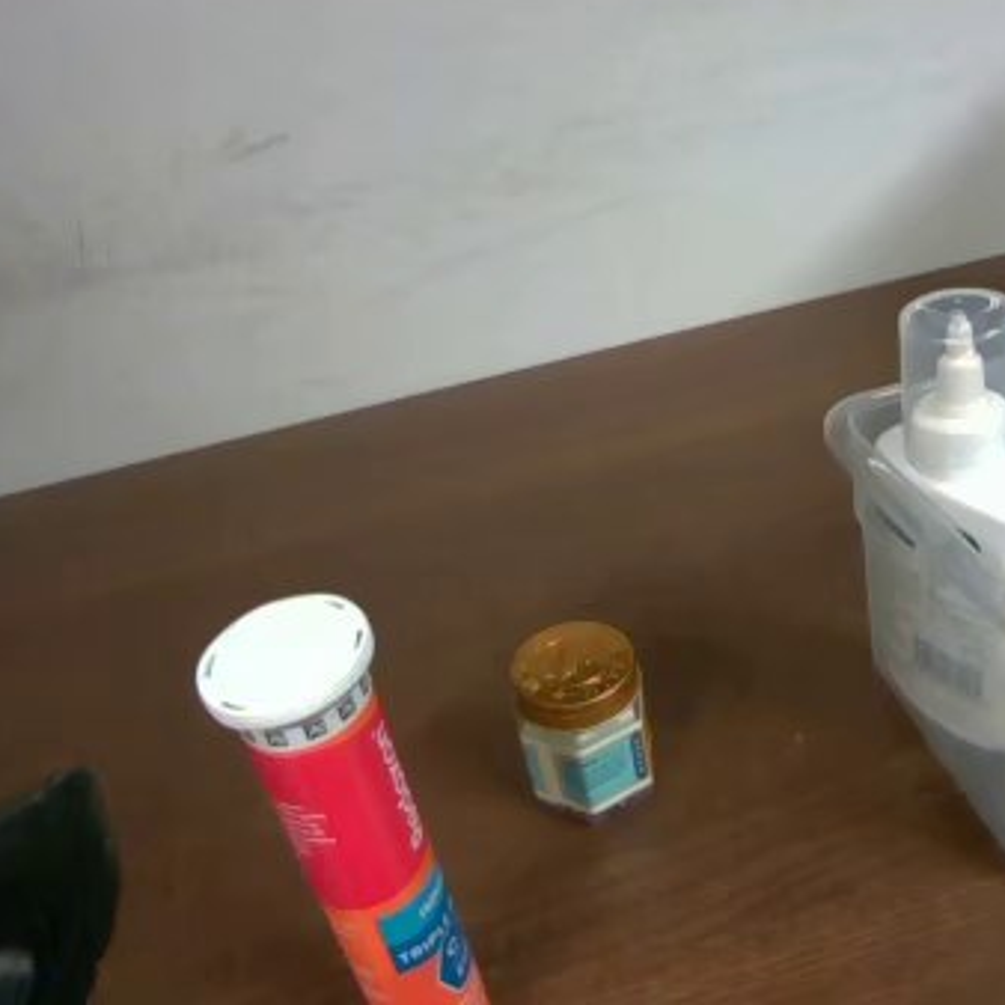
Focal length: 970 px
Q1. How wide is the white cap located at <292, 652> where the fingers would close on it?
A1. 0.032 metres

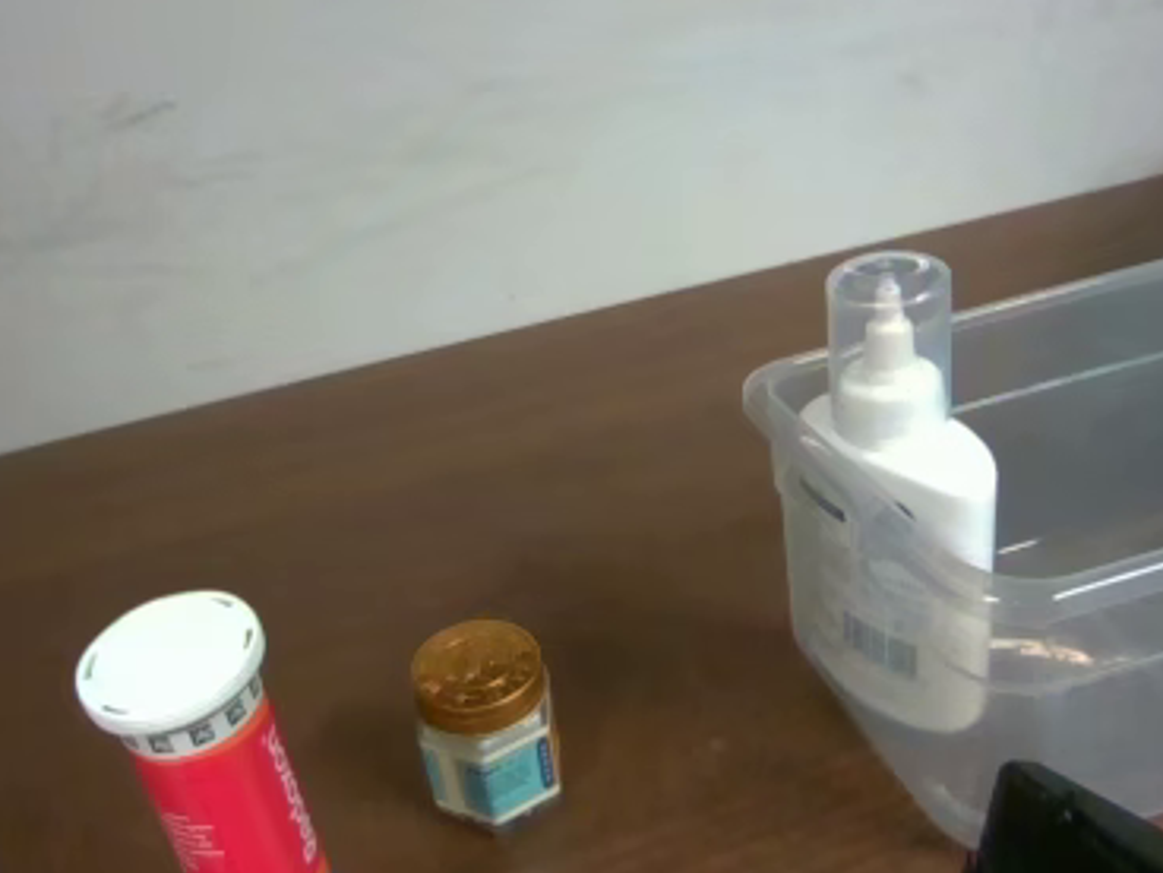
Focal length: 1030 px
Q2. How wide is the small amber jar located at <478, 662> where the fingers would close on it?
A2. 0.039 metres

